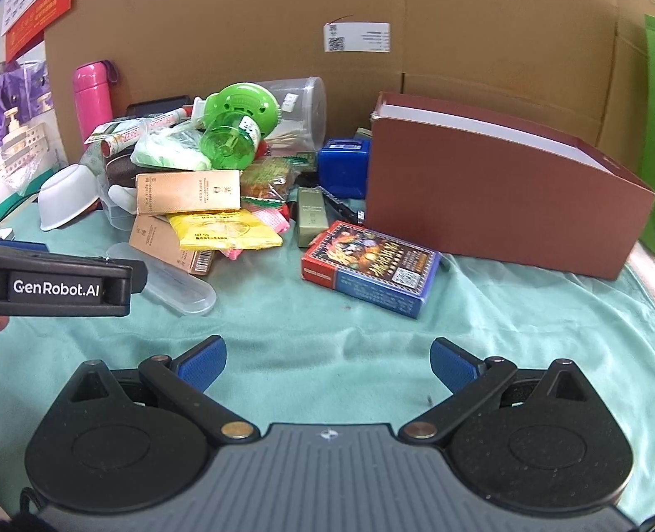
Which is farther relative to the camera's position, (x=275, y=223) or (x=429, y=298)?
(x=275, y=223)

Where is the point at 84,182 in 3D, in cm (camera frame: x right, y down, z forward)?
(-30.9, -10.6, 29.4)

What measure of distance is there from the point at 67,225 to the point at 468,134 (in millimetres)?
431

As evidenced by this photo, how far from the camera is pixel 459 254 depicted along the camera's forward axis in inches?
9.67

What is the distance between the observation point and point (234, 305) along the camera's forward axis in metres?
0.196

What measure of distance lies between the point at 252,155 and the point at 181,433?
21.3cm

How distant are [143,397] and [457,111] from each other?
400mm

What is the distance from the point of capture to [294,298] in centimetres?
20.5

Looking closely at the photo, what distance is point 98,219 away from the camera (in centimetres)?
29.1

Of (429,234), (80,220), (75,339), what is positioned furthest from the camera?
(80,220)

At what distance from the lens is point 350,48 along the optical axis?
1.024 feet

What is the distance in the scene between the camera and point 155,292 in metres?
0.194

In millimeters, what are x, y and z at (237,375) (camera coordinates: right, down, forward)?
(-48, 59, 155)

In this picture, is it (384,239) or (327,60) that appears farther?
(327,60)

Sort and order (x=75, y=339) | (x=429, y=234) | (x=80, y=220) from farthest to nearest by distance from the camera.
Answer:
(x=80, y=220)
(x=429, y=234)
(x=75, y=339)

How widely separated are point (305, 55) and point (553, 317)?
388 millimetres

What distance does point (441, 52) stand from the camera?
0.975 feet

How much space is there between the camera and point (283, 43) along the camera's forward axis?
0.316 metres

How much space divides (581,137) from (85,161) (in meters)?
0.719

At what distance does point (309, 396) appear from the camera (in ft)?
0.484

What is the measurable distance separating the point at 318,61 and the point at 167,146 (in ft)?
0.773

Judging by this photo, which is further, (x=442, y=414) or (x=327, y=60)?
(x=327, y=60)

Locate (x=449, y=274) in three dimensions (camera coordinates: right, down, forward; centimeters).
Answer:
(9.2, 0.6, 21.9)
